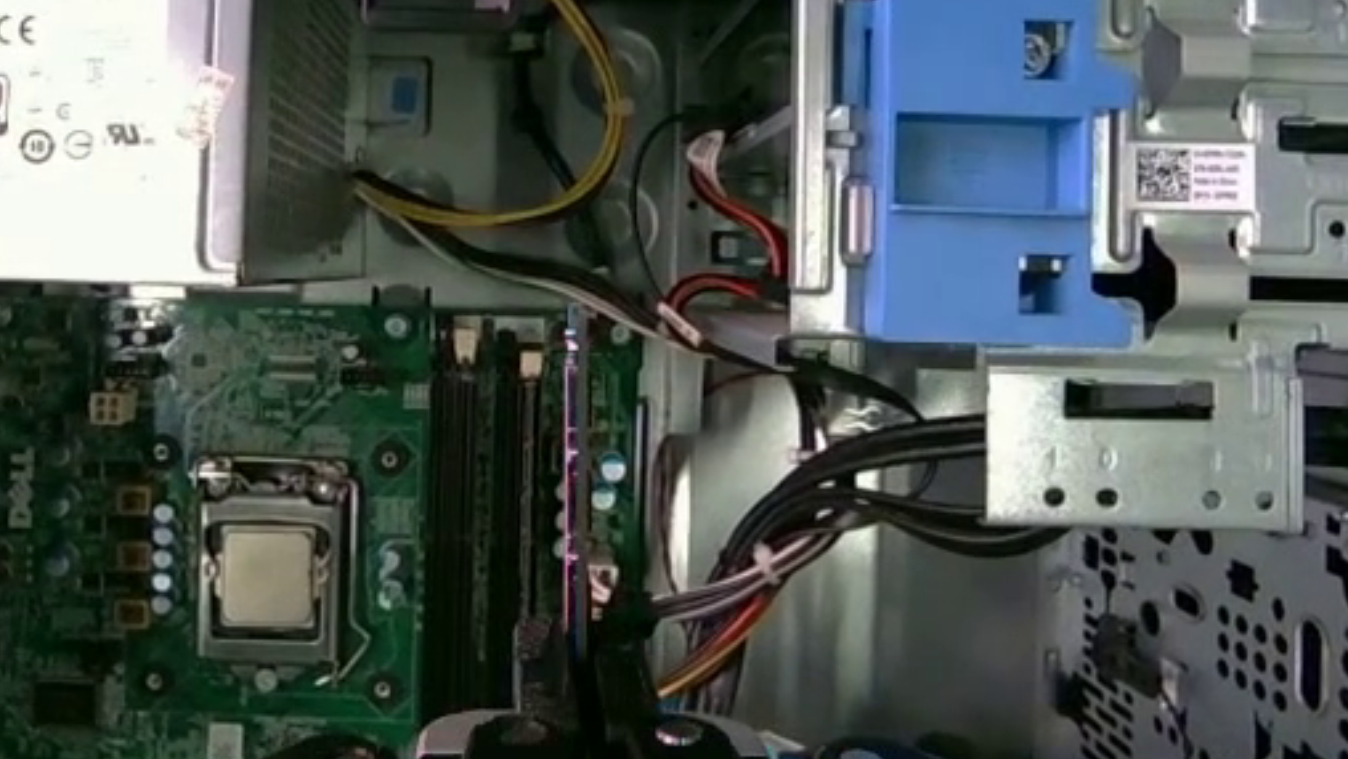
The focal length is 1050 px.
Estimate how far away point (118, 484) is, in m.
0.342
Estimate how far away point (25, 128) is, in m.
0.203
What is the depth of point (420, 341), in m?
0.344
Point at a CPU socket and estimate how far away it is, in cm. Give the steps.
Location: (279, 516)
Edge pixels: (275, 460), (275, 667)
Size in pixels = 667 - 460 = 207 px
True size ≈ 6.6 cm
Distance from the camera = focal length · true size / size in pixels = 1050 · 6.6 / 207 = 33.5 cm
